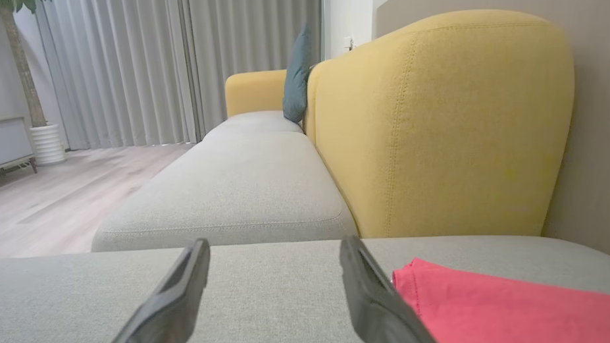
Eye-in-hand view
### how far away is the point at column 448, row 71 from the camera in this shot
52 centimeters

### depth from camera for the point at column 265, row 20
359 centimeters

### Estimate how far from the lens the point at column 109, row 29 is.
344 centimeters

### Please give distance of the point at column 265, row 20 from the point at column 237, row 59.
48 centimeters

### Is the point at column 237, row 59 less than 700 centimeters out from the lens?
yep

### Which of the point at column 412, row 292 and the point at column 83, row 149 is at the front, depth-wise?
the point at column 412, row 292

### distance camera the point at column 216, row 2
350 centimeters

